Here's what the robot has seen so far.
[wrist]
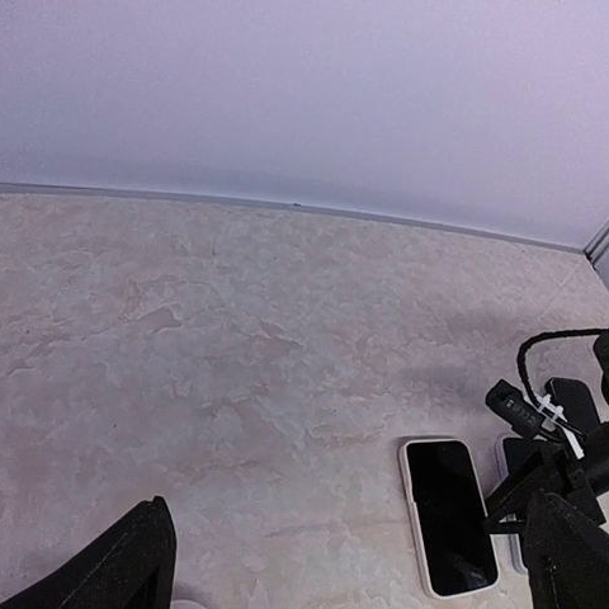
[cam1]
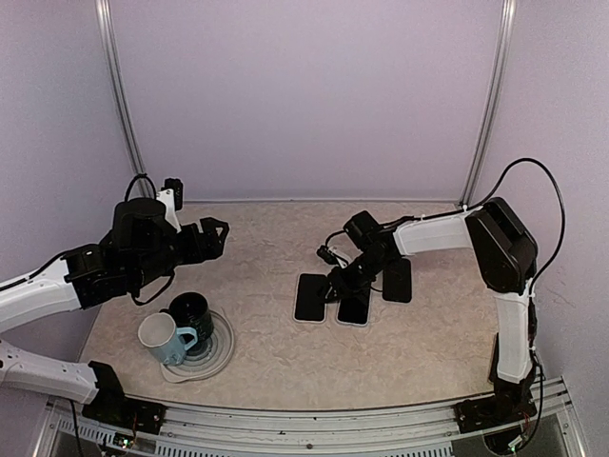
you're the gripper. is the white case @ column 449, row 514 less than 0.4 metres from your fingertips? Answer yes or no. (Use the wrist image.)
yes
